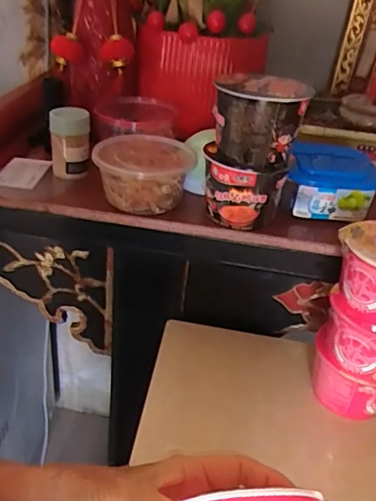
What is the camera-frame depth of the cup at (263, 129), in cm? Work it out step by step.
Opposite edges: (215, 95), (313, 95)
True span across the line of sight ≈ 10.1 cm
Span in pixels = 313 - 215 = 98 px
Focal length ≈ 500 px
Distance = focal length * true span / span in pixels = 500 * 10.1 / 98 = 51.5 cm
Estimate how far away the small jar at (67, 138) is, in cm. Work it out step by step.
Opposite edges: (69, 106), (69, 179)
True span across the line of sight ≈ 9.1 cm
Span in pixels = 179 - 106 = 73 px
Distance = focal length * true span / span in pixels = 500 * 9.1 / 73 = 62.3 cm
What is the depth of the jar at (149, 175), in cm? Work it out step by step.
Opposite edges: (91, 160), (195, 160)
True span across the line of sight ≈ 12.3 cm
Span in pixels = 195 - 91 = 104 px
Distance = focal length * true span / span in pixels = 500 * 12.3 / 104 = 59.1 cm
